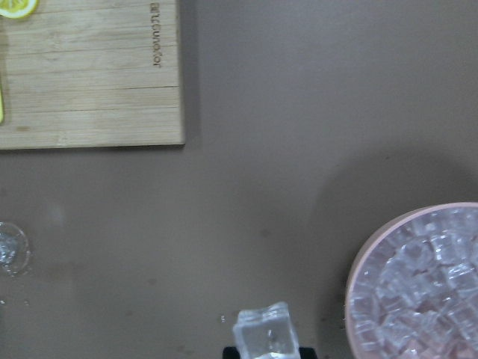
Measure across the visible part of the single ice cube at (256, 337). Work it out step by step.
Actual size ≈ 2.6 cm
Edge pixels: (235, 342), (294, 329)
Size in the image = √((294 - 235)² + (342 - 329)²) = 60 px
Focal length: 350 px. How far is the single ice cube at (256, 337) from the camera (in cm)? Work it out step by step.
Distance = focal length · actual size / size in the image = 350 · 2.6 / 60 = 15.2 cm
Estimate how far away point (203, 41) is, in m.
0.394
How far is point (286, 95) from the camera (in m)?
0.388
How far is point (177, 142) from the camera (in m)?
0.393
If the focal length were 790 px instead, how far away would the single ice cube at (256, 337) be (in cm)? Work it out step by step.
Distance = focal length · actual size / size in the image = 790 · 2.6 / 60 = 34.2 cm
